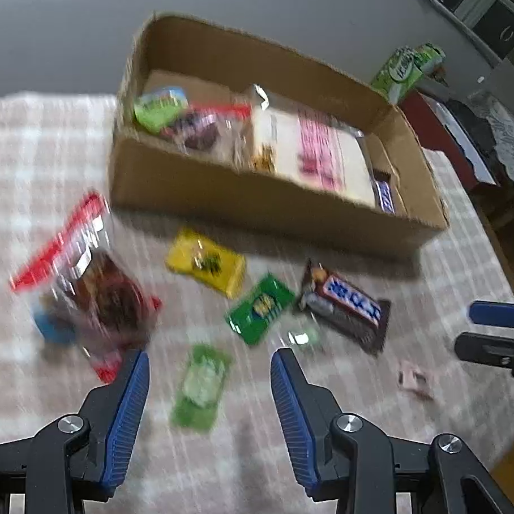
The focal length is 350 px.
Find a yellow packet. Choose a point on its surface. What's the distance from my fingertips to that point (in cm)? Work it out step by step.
Where the fingertips would meet: at (209, 358), depth ≈ 13.1 cm
Yellow packet: at (206, 262), depth ≈ 21.0 cm
Forward = object depth − fingertip depth = 21.0 − 13.1 = 7.9 cm
Right of the fingertips ≈ -0.2 cm
Down from the fingertips ≈ -3.8 cm
Total distance = √(forward² + right² + down²) = √(7.9² + (-0.2)² + (-3.8)²) = 8.8 cm
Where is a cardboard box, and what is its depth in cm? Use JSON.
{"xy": [250, 191], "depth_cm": 19.3}
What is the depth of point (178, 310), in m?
0.20
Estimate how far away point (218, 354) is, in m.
0.19
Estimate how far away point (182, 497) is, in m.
0.15
